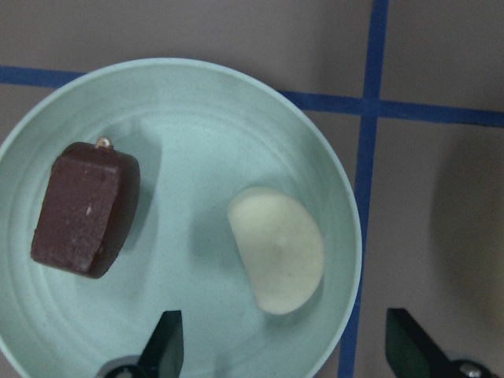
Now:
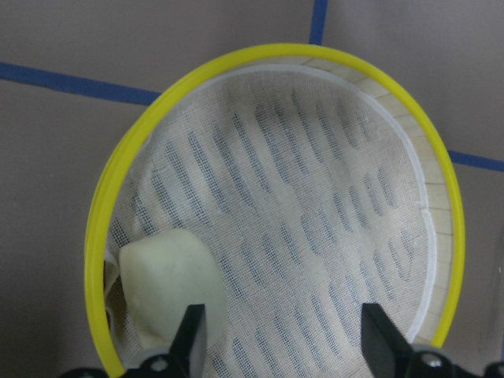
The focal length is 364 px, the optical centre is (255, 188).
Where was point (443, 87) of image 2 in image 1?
out of view
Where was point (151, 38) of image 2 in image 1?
out of view
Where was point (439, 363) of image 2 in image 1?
on the gripper
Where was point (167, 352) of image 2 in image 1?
on the gripper
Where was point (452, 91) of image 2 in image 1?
out of view
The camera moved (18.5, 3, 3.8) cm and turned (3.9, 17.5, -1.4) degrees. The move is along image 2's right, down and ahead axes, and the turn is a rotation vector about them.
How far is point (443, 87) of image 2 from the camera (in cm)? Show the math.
Match in image 1: out of view, so can't triangulate
Depth by eye ≈ 31.2 cm
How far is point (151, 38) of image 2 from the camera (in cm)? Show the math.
Match in image 1: out of view, so can't triangulate
Depth by eye ≈ 22.9 cm
